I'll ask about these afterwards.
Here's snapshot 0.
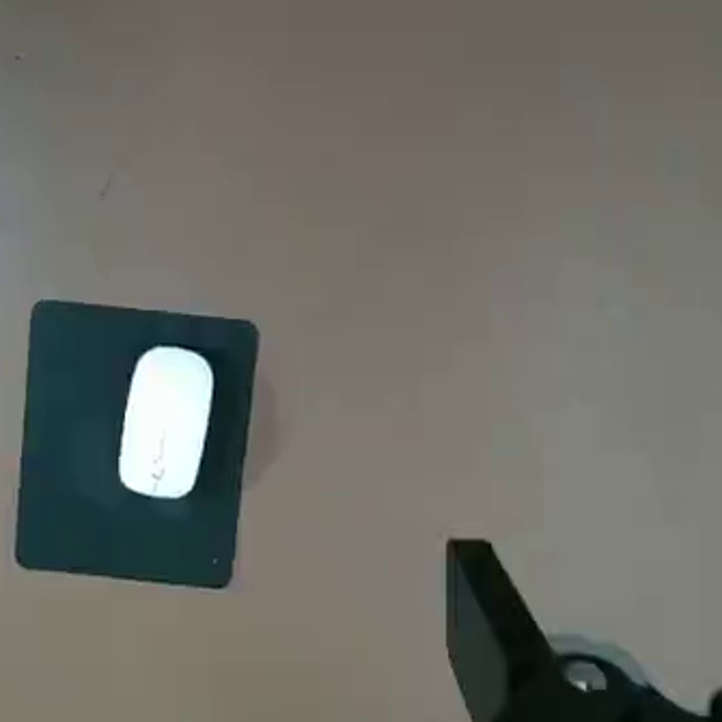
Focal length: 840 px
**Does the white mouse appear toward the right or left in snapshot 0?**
left

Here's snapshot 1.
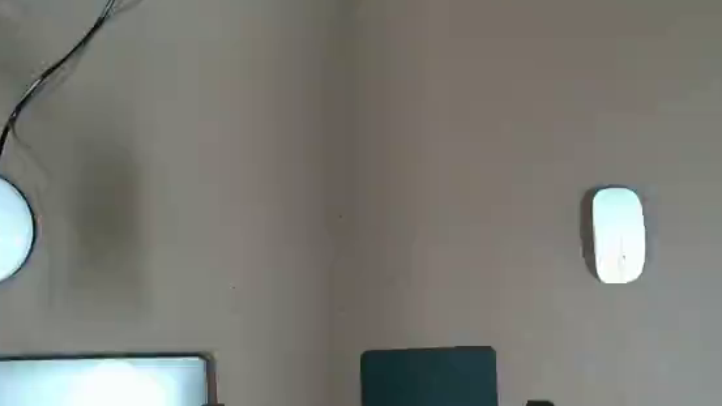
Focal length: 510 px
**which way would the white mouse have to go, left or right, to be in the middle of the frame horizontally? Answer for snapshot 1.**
left

